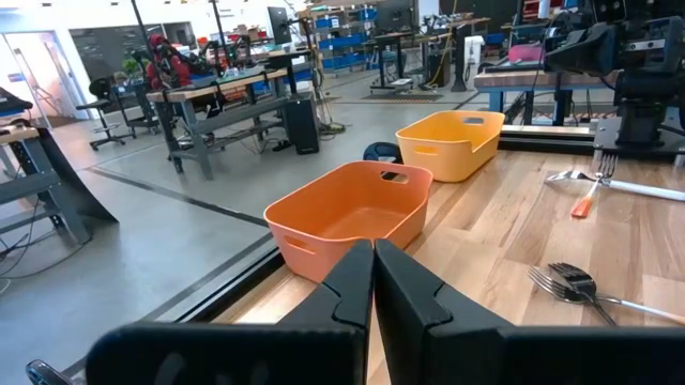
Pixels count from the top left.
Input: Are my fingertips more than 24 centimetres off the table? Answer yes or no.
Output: no
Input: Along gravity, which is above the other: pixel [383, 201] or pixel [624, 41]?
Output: pixel [624, 41]
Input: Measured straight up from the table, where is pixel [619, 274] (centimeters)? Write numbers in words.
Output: zero centimetres
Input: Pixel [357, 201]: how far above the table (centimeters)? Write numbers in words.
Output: two centimetres
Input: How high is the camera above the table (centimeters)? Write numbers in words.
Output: twenty-six centimetres
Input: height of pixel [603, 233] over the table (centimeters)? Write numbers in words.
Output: zero centimetres
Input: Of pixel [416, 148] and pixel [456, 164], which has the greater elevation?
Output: pixel [416, 148]
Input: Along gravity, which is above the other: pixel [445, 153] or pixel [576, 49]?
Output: pixel [576, 49]
